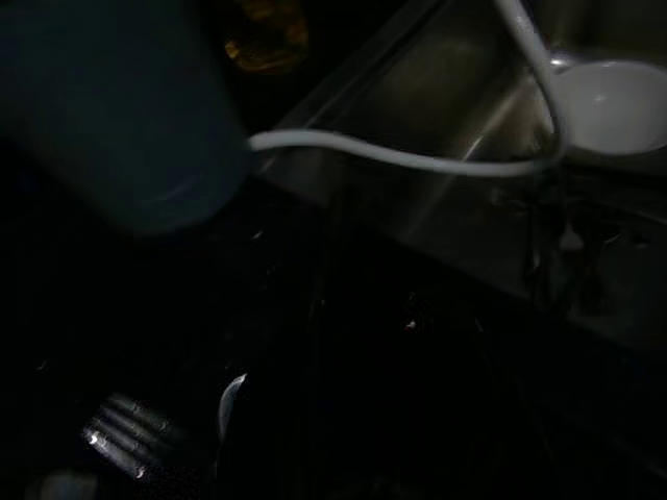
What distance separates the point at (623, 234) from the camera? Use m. 0.371
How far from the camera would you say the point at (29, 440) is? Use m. 0.177
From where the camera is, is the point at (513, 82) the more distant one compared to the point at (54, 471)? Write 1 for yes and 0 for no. 1
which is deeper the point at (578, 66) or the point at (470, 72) point at (578, 66)
